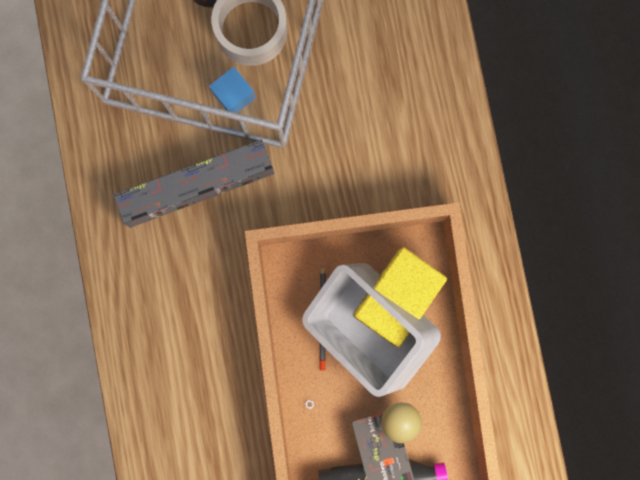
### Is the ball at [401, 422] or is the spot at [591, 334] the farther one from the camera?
The spot at [591, 334].

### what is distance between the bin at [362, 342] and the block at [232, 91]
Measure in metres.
Around 0.35 metres.

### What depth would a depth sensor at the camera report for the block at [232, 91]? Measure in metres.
Around 1.27 metres.

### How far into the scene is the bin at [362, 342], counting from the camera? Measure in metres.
Around 1.25 metres.

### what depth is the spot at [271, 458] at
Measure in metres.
Around 1.26 metres.

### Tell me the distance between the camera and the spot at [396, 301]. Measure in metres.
Around 1.19 metres.

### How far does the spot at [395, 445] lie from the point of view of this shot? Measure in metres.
Around 1.21 metres.

